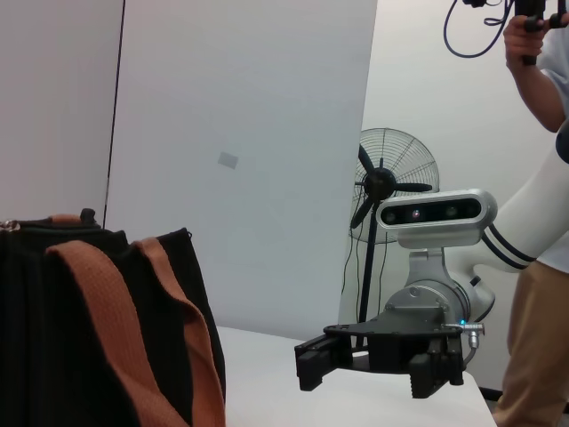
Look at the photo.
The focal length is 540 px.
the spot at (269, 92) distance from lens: 0.826 m.
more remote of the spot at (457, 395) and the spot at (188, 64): The spot at (188, 64).
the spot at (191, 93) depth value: 0.854 m.
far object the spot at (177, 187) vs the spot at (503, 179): The spot at (503, 179).
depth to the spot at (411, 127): 1.999 m.
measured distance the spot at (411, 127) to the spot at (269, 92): 1.282 m.
